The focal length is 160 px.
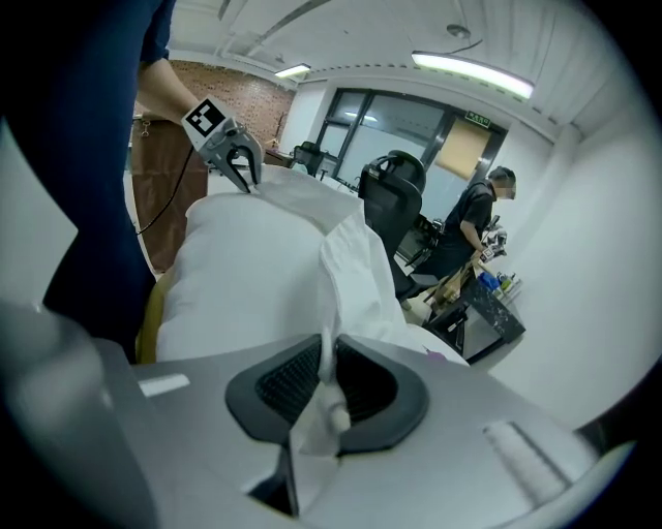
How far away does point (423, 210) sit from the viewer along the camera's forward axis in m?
2.29

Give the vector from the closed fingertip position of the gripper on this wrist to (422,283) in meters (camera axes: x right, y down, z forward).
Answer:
(0.490, 0.077, 0.652)

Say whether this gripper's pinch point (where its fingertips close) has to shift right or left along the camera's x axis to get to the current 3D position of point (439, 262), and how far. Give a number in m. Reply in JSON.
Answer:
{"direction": "right", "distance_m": 0.859}

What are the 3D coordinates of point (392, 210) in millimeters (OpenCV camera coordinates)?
(257, -207, 620)

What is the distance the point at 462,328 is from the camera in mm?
1123

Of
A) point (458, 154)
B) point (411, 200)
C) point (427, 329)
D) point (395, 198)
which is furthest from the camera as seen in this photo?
point (458, 154)

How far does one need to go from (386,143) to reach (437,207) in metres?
1.50

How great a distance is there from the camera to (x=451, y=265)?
1.05 metres

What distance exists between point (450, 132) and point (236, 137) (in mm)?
3002

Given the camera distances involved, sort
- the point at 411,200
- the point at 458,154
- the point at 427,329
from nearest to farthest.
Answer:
the point at 411,200
the point at 427,329
the point at 458,154

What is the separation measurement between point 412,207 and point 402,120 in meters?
2.94

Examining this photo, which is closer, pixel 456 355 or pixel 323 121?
pixel 456 355

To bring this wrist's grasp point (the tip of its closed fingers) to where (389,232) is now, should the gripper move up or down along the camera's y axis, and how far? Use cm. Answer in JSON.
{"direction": "up", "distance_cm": 16.7}

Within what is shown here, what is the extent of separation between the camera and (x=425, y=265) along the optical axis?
1201 millimetres

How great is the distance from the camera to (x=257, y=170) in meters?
0.28

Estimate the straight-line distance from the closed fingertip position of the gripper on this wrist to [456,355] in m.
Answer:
1.08

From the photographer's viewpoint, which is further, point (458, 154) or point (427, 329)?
point (458, 154)

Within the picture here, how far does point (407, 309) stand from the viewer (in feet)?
5.30

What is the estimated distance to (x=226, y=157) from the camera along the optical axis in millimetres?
236

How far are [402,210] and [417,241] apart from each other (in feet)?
7.67

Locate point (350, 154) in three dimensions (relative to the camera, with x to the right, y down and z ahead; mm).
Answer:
(394, -2235, 2961)

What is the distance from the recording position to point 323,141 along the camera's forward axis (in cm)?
331.6

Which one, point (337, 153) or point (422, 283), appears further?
point (337, 153)

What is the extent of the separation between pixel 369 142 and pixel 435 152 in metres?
1.29

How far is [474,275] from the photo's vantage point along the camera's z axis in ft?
2.64

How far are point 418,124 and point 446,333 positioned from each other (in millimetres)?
3057

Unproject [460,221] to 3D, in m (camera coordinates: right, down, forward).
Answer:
(0.945, -0.275, 0.938)
